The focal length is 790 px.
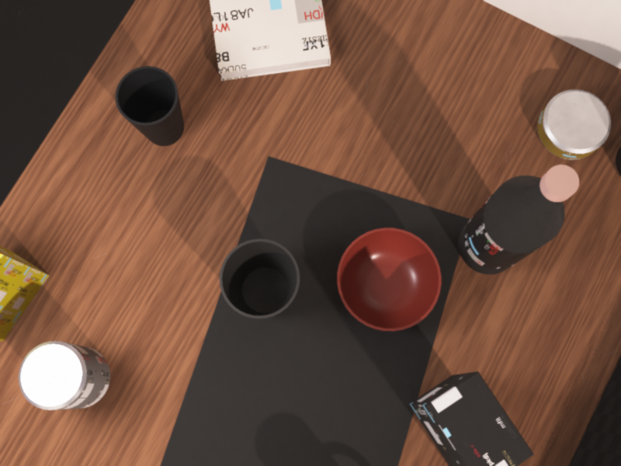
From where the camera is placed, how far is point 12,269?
879 millimetres

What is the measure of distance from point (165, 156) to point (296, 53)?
0.705 feet

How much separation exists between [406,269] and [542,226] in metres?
0.240

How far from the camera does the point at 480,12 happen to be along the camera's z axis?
3.461 feet

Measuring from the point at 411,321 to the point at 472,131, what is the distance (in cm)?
26.7

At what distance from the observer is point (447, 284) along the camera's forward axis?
98.0 cm

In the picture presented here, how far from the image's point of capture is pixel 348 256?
952 millimetres

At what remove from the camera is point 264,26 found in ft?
3.366

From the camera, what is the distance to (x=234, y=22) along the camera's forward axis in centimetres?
102.8

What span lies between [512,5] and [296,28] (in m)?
0.286

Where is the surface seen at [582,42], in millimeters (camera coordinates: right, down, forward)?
(356, -249, 1028)

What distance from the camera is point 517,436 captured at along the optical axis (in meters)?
0.791

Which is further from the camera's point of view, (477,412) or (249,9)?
(249,9)

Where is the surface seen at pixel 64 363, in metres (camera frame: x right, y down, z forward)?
(-0.268, 0.141, 0.855)

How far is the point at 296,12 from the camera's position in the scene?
1030 mm

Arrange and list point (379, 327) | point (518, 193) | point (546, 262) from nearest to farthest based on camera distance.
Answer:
point (518, 193) < point (379, 327) < point (546, 262)

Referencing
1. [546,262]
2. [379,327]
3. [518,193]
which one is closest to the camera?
[518,193]

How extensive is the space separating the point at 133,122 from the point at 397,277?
0.369 metres

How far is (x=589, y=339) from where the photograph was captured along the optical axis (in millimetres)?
966

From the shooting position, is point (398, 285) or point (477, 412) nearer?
point (477, 412)

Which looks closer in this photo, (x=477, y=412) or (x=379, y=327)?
(x=477, y=412)

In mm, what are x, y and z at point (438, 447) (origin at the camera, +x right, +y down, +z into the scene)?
(151, 254, 932)

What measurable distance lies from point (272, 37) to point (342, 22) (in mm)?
101
